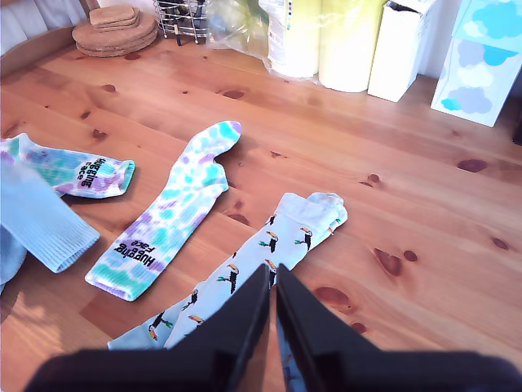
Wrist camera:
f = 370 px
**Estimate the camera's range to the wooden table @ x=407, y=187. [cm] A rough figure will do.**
49 centimeters

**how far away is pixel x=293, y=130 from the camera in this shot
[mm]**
590 millimeters

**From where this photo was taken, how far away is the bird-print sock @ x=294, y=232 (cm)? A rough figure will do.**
42 centimeters

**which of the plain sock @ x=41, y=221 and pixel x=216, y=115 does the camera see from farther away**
pixel x=216, y=115

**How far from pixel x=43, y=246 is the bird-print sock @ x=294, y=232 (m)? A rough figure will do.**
0.26 meters

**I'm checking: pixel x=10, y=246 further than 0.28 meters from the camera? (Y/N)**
Y

